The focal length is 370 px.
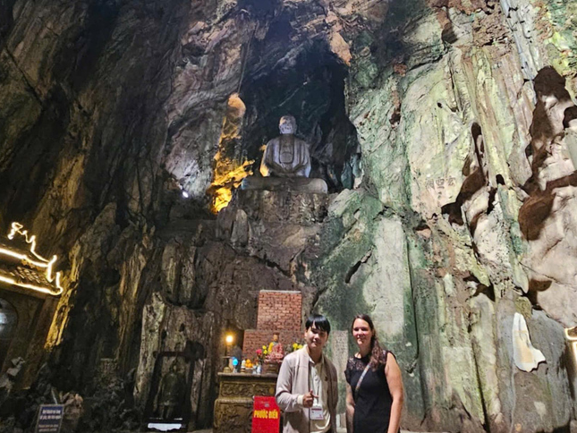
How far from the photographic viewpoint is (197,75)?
1152 cm

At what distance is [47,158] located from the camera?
7147mm

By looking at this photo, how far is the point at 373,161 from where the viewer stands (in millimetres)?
9298

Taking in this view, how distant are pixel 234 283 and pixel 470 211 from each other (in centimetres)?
533

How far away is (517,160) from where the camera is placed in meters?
5.84

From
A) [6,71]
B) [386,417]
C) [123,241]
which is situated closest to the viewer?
[386,417]

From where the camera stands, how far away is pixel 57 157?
24.0ft

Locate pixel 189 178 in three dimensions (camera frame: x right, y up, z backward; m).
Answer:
(-3.23, 1.25, -12.19)

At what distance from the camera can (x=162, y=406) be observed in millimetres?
7503

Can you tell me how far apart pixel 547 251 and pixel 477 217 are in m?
1.35

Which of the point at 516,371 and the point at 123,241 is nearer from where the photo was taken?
the point at 516,371

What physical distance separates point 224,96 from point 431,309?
9.61 meters

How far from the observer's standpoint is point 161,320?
26.7ft

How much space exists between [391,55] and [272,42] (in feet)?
19.2

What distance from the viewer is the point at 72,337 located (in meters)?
7.60

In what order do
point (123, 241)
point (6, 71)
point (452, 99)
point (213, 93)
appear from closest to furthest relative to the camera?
point (6, 71) < point (452, 99) < point (123, 241) < point (213, 93)

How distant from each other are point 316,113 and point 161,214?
8490mm

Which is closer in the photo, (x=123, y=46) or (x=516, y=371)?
(x=516, y=371)

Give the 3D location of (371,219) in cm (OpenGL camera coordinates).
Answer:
(198, -7, -857)

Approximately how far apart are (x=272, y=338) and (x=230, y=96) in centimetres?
928

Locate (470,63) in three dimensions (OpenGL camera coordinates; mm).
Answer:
(3644, 3076, -7107)

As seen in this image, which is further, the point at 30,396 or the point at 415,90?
the point at 415,90

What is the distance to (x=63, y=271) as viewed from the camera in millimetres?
7526
